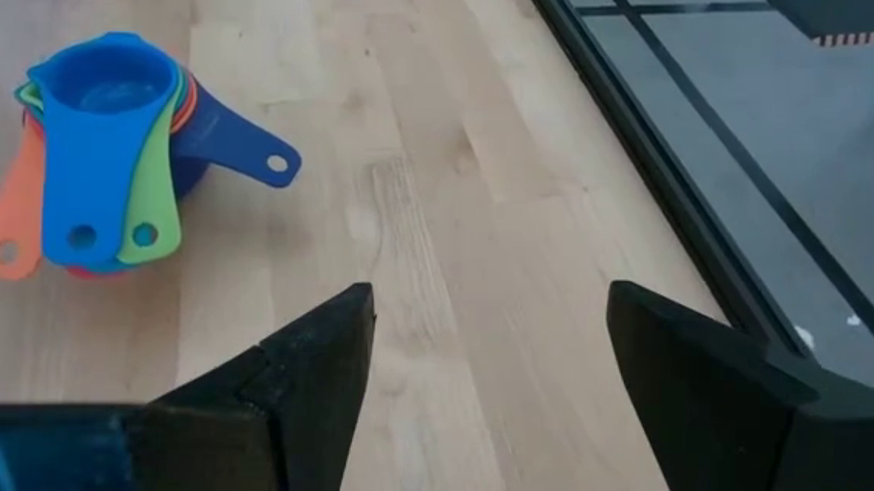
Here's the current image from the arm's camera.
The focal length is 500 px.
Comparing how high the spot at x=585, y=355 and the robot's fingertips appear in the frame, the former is lower.
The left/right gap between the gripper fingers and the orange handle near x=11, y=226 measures 197 mm to the left.
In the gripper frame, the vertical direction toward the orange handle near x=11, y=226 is down.
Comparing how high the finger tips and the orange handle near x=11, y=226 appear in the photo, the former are lower.
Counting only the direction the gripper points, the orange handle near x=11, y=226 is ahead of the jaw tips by 104 mm.
